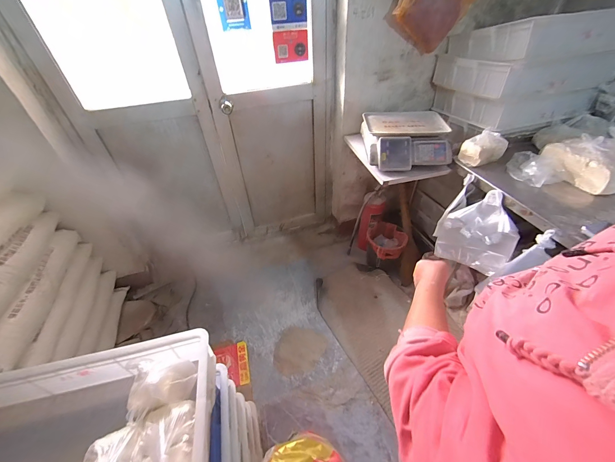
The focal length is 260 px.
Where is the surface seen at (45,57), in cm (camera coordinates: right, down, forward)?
(-94.9, -62.7, 95.0)

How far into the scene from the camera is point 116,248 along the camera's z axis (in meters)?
1.431

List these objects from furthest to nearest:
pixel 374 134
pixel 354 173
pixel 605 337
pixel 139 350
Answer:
pixel 354 173 > pixel 374 134 > pixel 139 350 > pixel 605 337

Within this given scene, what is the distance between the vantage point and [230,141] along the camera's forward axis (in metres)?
1.374

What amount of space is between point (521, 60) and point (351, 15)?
2.272 feet

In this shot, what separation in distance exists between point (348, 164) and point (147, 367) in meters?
1.364

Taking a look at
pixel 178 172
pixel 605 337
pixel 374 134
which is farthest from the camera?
pixel 178 172

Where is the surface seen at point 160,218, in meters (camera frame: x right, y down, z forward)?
(-0.851, -0.072, 1.517)

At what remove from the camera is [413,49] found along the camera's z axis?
1246 mm

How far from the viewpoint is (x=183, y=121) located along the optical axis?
4.016ft

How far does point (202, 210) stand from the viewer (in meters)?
1.610

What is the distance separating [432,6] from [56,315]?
199.5 cm

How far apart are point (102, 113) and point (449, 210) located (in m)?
1.485

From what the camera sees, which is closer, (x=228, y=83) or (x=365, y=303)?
(x=228, y=83)

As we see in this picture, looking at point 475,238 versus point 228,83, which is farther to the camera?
point 228,83

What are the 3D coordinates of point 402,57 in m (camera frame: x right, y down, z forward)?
(0.454, -0.832, 1.260)

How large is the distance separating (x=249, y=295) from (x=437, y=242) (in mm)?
1095

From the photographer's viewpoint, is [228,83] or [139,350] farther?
[228,83]

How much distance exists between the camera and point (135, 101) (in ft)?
3.606

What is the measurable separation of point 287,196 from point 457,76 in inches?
41.70

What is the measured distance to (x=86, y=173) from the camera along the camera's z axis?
3.956 ft

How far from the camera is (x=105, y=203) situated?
1316 mm

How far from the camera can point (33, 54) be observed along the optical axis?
0.929m
